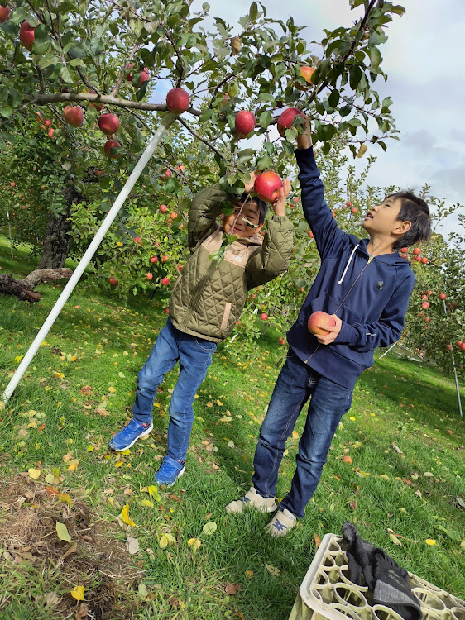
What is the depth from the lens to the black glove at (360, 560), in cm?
165.0
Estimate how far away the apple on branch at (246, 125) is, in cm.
172.2
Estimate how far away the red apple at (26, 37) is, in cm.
160.8
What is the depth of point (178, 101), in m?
1.81
